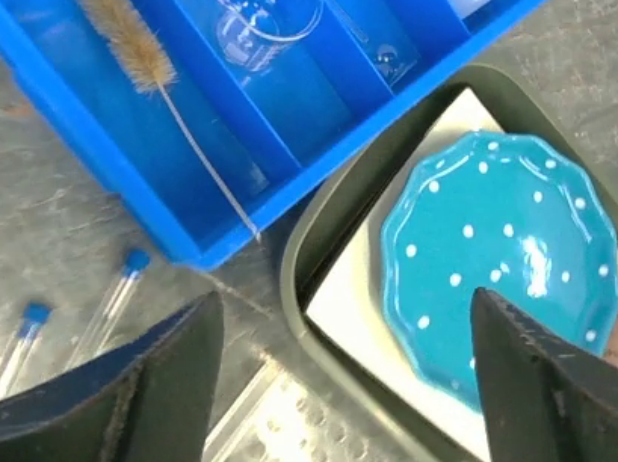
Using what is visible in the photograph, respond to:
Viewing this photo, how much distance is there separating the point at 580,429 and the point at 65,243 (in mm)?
341

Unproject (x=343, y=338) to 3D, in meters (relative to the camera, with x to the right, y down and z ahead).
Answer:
(0.023, 0.070, 0.382)

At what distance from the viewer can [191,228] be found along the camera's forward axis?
0.383 meters

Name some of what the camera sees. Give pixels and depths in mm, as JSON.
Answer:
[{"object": "white plate", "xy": [348, 311], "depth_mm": 386}, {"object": "dotted plate", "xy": [503, 261], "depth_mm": 415}, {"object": "counter", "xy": [617, 17], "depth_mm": 554}, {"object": "blue bin", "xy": [58, 92], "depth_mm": 290}]

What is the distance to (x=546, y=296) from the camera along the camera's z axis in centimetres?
42.2

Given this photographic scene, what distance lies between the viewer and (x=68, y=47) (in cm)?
36.6

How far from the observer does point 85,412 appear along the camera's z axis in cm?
7.9

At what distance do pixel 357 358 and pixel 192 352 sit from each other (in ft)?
0.907

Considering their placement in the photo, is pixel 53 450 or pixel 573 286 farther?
pixel 573 286

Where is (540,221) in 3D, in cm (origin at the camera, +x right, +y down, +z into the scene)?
(17.1, -0.7, 42.7)

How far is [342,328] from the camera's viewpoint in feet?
1.252

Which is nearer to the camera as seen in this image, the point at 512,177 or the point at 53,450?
the point at 53,450

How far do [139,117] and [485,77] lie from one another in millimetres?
242

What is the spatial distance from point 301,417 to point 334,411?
0.081 feet

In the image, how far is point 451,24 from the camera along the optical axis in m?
0.412

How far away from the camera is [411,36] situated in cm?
45.0

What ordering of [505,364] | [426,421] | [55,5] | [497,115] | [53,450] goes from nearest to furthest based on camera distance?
1. [53,450]
2. [505,364]
3. [55,5]
4. [426,421]
5. [497,115]

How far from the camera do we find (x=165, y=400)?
0.105m
